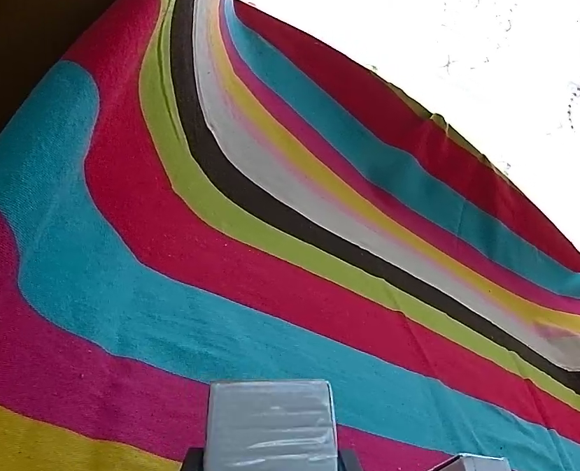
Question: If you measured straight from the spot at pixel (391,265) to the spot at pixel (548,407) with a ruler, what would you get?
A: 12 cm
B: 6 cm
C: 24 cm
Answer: C

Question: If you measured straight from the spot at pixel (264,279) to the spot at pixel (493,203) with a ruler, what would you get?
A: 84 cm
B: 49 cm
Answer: B

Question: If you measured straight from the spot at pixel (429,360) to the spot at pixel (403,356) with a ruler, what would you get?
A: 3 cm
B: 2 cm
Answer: A

